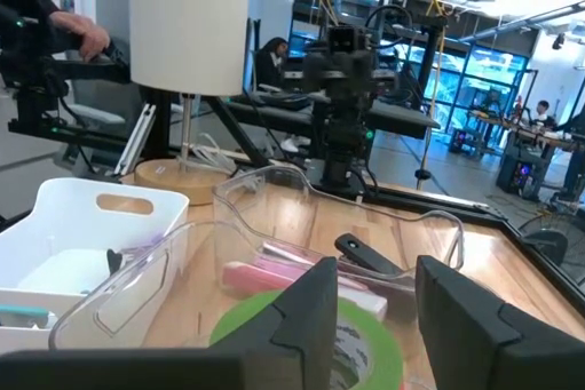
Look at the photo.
### How far away is the green tape roll from the hand's fingertips? A rough figure will do.
~0.15 m

